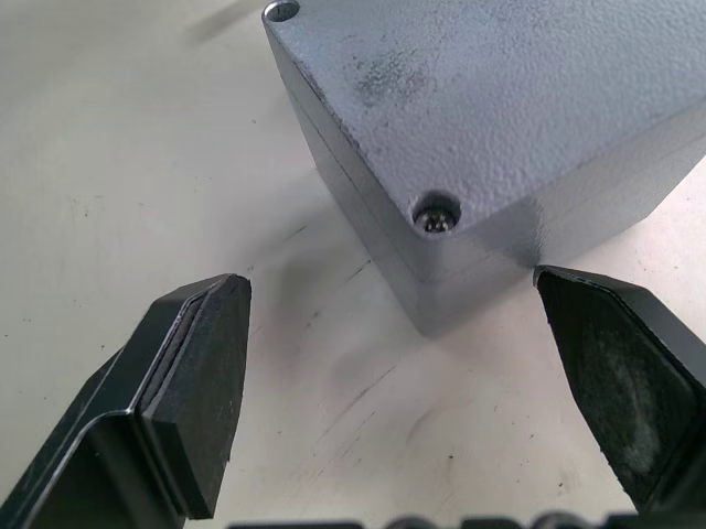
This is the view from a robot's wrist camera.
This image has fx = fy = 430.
How far is the screw seen at column 436, row 217 to the spot at pixel column 491, row 122?
(A) 1.9 centimetres
(B) 3.5 centimetres
A
Checking: how far is the spot at pixel column 181, row 313 from my camera right now?
(A) 3.3 centimetres
(B) 33.2 centimetres
(C) 15.4 centimetres
(D) 7.1 centimetres
D
Report the depth value at the screw seen at column 436, row 217.
(A) 6.7 centimetres
(B) 12.9 centimetres
(C) 25.0 centimetres
(D) 3.4 centimetres
A
For this image, determine the depth of the spot at pixel column 491, row 122.
(A) 12.9 centimetres
(B) 7.0 centimetres
(C) 23.5 centimetres
(D) 43.0 centimetres
B
Which is at less depth: the spot at pixel column 445, row 336 or the spot at pixel column 469, row 33?
(A) the spot at pixel column 445, row 336
(B) the spot at pixel column 469, row 33
B
How much more depth does the spot at pixel column 265, row 163 have than the spot at pixel column 353, row 387?
(A) 1.7 centimetres
(B) 3.2 centimetres
B
